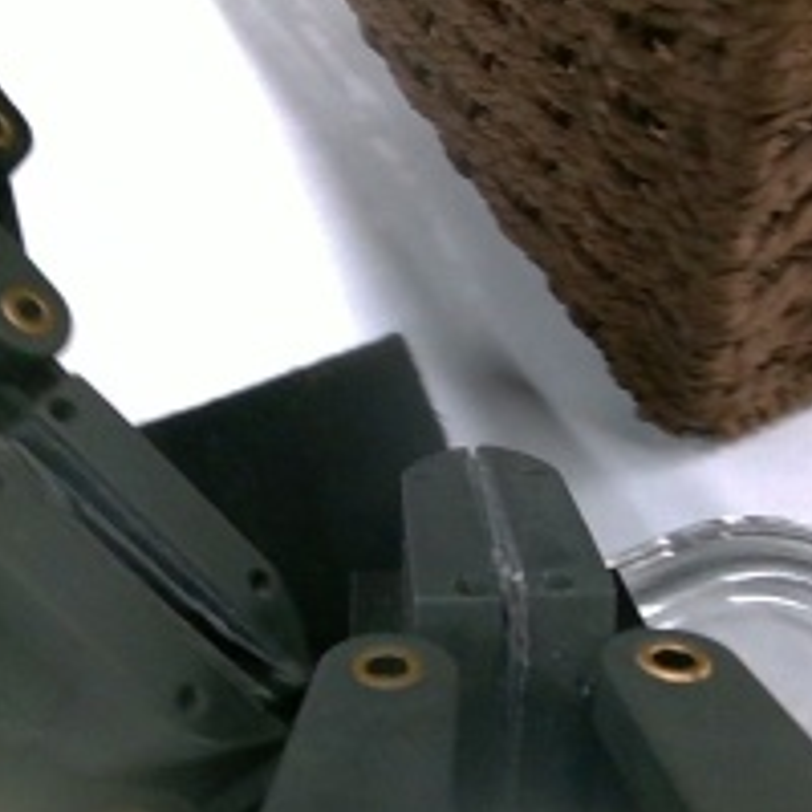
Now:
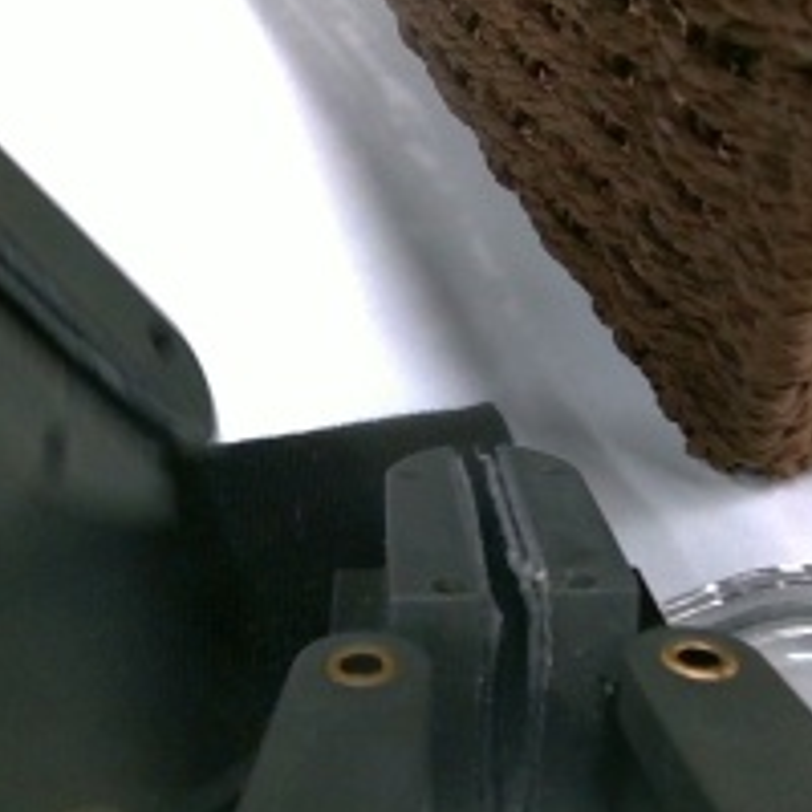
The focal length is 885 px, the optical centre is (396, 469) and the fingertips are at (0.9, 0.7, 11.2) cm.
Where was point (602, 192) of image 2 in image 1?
[551, 175]
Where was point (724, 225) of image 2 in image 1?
[657, 196]
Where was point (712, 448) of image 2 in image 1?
[660, 411]
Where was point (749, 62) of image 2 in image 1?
[668, 44]
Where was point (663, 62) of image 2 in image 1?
[596, 48]
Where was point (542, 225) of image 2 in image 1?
[498, 209]
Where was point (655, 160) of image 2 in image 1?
[595, 140]
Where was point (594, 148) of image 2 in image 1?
[541, 133]
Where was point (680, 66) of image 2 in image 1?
[610, 51]
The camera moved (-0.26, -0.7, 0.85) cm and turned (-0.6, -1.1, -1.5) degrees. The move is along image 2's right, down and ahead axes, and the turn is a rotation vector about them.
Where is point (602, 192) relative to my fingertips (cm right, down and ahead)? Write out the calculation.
In image 1: (551, 175)
Lens distortion: small, but the point shifts too little to triangulate reliably
Depth by eye ~ 14.8 cm
Right of the camera = (x - centre x) * depth / focal length = (602 - 396) * 14.8 / 885 = 3.4 cm
Down from the camera = (y - centre y) * depth / focal length = (192 - 469) * 14.8 / 885 = -4.6 cm
Offset = (right, down, depth) - fingertips = (3.4, -4.6, 14.8) - (0.9, 0.7, 11.2) = (2.5, -5.3, 3.6) cm
Between the fingers? no
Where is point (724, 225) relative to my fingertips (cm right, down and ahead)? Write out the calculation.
In image 1: (657, 196)
Lens distortion: small
With the camera's turn undone = (657, 196) rotated by (0.6, 1.1, 1.5) degrees = (684, 191)
Disparity in x = 684 - 724 = -40 px
Pixels from centre = 684 - 396 = 288 px
Depth = (focal length * move right - pixels from centre * move ahead) / disparity = (885 * (-0.26) - 288 * 0.85) / (-40) = (-230.1 - 244.8) / (-40) = -474.9 / (-40) = 11.9 cm
Right of the camera = (x - centre x) * depth / focal length = (724 - 396) * 11.9 / 885 = 4.4 cm
Down from the camera = (y - centre y) * depth / focal length = (225 - 469) * 11.9 / 885 = -3.3 cm
Offset = (right, down, depth) - fingertips = (4.4, -3.3, 11.9) - (0.9, 0.7, 11.2) = (3.5, -4.0, 0.7) cm
Between the fingers? no
